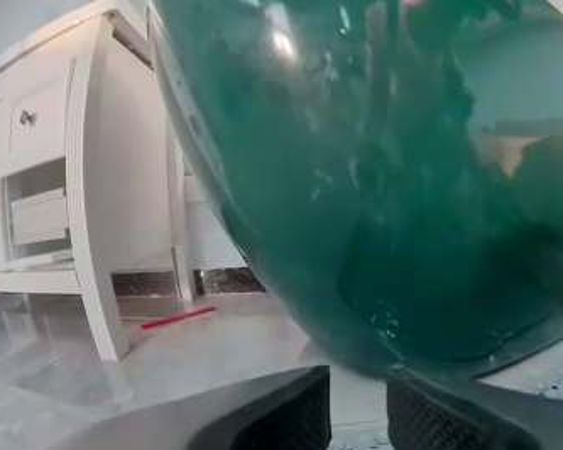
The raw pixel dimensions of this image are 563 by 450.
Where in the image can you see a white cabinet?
[41,183]

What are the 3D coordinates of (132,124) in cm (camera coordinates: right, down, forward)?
(-46.6, -30.5, 76.3)

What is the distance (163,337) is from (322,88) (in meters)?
0.699

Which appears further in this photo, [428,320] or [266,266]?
[266,266]

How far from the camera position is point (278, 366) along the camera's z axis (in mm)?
461

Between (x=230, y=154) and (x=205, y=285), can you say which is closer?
(x=230, y=154)

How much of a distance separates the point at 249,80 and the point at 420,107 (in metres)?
0.193

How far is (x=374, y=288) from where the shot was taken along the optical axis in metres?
0.290

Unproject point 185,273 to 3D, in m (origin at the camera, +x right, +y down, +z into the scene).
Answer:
(-0.370, 0.177, 0.986)

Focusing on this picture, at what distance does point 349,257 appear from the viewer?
293 mm

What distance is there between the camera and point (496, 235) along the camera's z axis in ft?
0.742

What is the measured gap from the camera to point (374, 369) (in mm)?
345

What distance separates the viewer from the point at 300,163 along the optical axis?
0.948 feet

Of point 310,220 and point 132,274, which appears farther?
point 132,274

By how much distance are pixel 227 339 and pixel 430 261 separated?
1.750 ft

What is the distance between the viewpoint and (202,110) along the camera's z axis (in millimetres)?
346

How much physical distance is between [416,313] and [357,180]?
185 mm

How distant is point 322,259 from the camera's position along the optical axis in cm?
31.2
